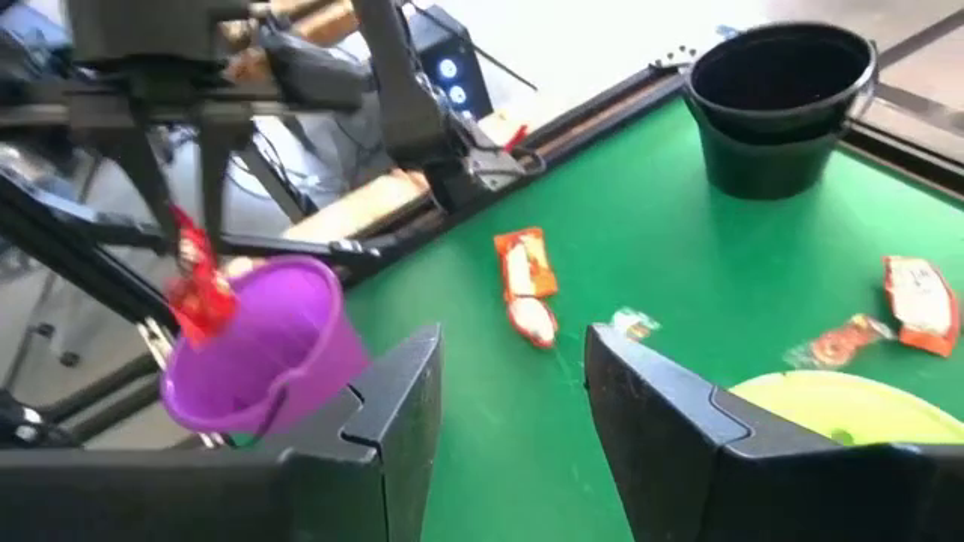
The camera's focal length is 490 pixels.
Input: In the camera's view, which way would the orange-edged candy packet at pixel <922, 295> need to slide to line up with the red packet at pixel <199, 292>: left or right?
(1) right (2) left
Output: 2
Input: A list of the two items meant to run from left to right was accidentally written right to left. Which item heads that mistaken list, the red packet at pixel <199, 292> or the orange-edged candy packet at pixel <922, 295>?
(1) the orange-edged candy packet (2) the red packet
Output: 1
